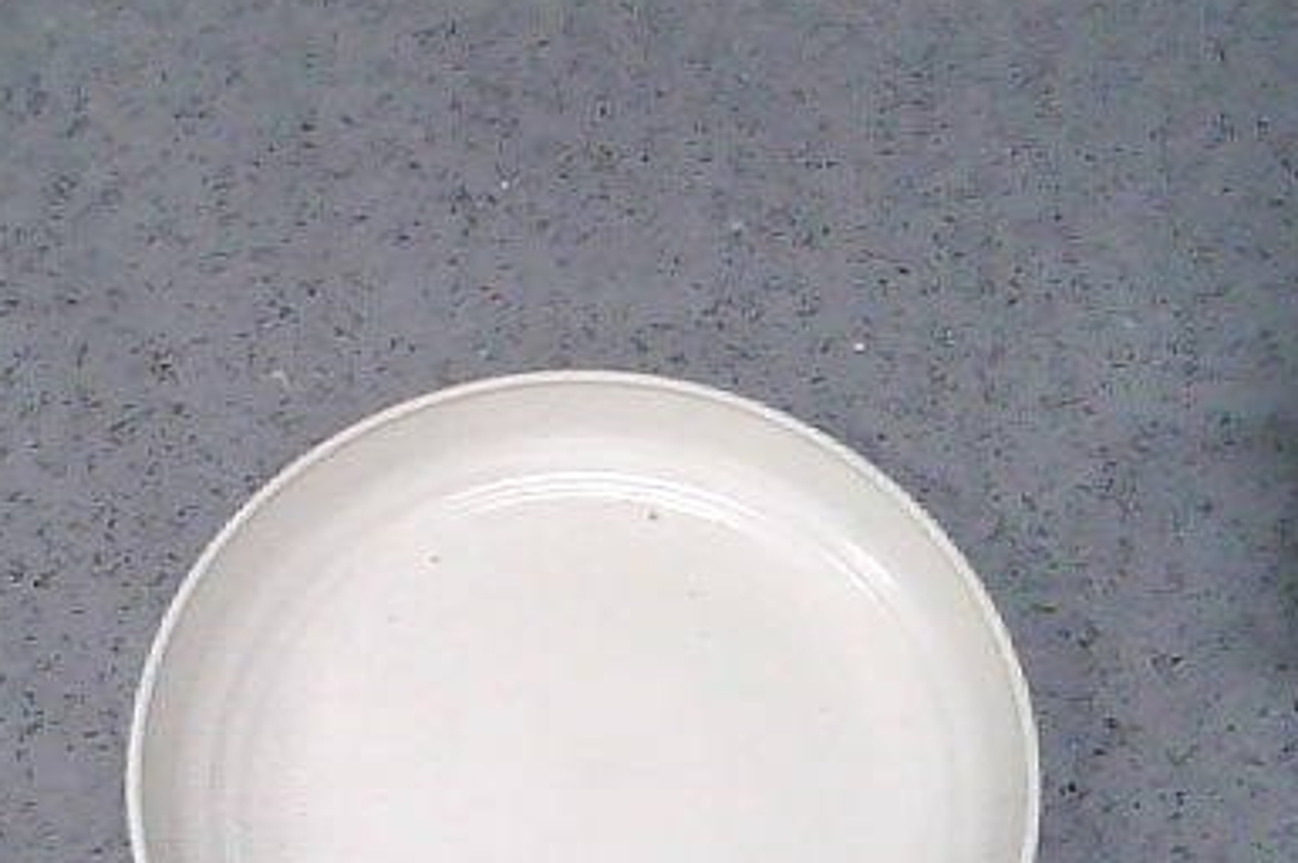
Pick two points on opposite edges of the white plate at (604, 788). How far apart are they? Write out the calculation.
True size ≈ 19.1 cm
Opposite edges: (129, 788), (1036, 788)
Size in pixels = 1036 - 129 = 907 px
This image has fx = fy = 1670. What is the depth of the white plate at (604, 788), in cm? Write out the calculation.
Depth = focal length * true size / size in pixels = 1670 * 19.1 / 907 = 35.2 cm
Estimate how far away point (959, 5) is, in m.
0.521
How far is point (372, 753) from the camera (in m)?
0.372
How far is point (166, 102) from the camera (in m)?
0.475
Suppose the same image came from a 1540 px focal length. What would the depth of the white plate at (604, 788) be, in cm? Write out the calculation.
Depth = focal length * true size / size in pixels = 1540 * 19.1 / 907 = 32.4 cm
